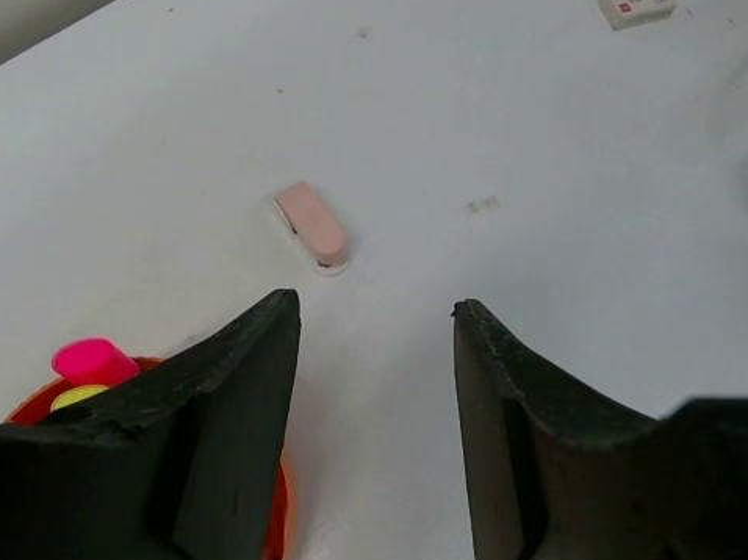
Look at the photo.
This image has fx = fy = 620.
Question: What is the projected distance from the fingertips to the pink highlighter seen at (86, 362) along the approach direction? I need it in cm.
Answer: 3.9 centimeters

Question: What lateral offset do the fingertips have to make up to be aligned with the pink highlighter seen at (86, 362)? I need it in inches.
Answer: left: 4.9 inches

